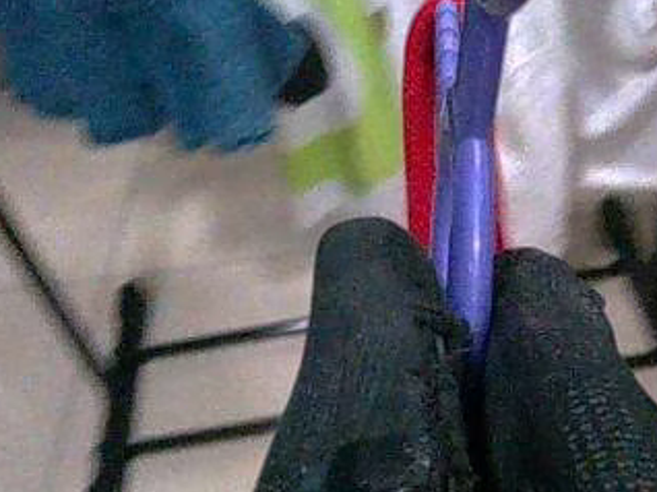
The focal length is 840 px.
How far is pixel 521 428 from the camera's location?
0.218 feet

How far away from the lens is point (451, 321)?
7.5 cm

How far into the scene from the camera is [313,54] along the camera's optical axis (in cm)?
69.2

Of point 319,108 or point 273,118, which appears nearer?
point 273,118

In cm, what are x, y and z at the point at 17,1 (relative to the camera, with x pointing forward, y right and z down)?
(63.7, -23.5, -18.6)

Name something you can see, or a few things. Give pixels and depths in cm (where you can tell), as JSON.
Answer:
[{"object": "clothes rack", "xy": [120, 358], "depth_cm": 102.3}, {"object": "red shirt", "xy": [426, 96]}]

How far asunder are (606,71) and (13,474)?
76.3 cm

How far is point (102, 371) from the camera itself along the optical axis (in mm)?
961

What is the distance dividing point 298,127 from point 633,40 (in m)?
0.31

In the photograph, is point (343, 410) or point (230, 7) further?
point (230, 7)

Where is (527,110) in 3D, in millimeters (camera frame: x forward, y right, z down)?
(609, 148, -101)

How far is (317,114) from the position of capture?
0.76 meters

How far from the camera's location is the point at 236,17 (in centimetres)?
52.2

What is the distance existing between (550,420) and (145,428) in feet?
3.16

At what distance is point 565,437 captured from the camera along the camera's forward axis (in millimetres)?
63

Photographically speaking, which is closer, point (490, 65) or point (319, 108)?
point (490, 65)

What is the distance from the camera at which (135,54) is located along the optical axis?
0.59m
